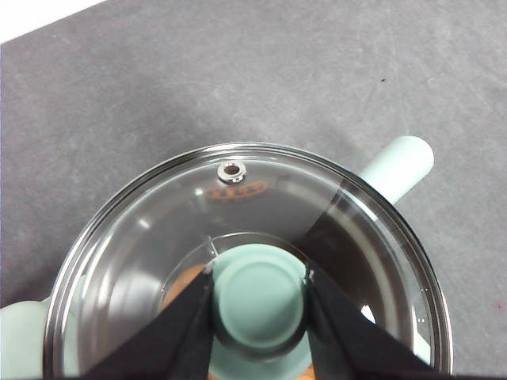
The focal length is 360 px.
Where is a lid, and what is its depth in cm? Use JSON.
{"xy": [219, 198], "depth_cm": 17.6}
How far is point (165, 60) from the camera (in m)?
0.415
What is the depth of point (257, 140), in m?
0.378
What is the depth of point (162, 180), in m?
0.170
